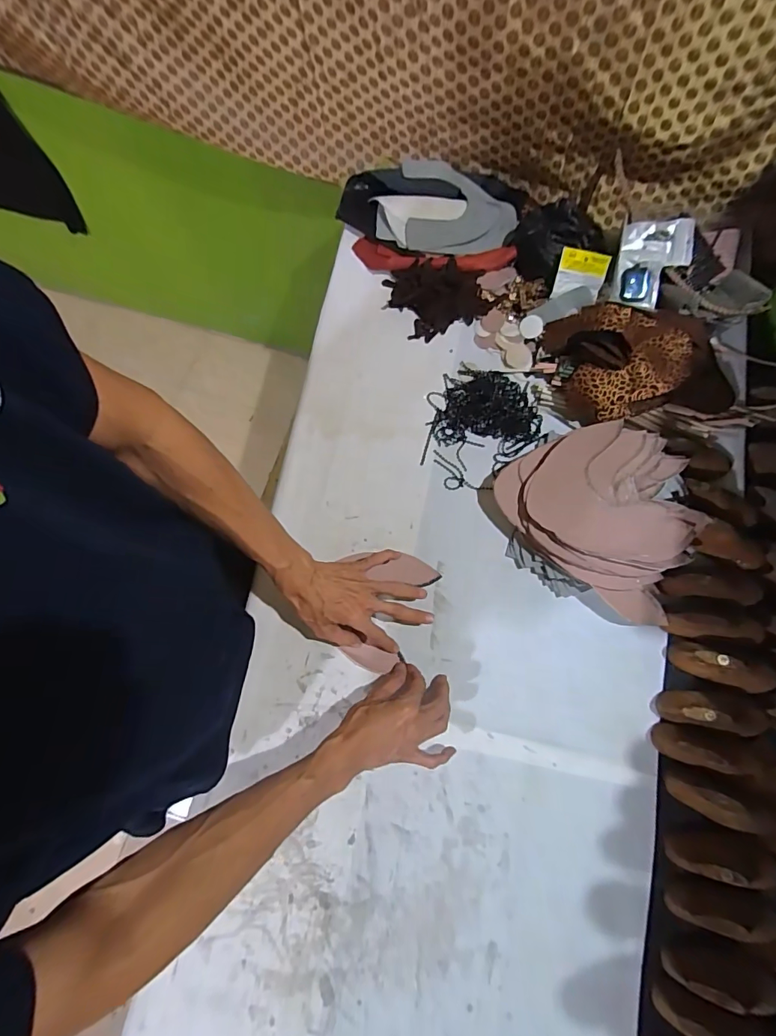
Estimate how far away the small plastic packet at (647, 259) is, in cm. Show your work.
Endpoints: (652, 221), (652, 311)
Real size ≈ 14.1 cm
Apparent size = 311 - 221 = 90 px
Focal length ≈ 440 px
Depth = focal length × real size / apparent size = 440 × 14.1 / 90 = 68.9 cm
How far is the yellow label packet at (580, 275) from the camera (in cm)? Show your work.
Endpoints: (569, 247), (555, 298)
Real size ≈ 8.2 cm
Apparent size = √((569 - 555)² + (298 - 247)²) = 53 px
Depth = focal length × real size / apparent size = 440 × 8.2 / 53 = 68.1 cm
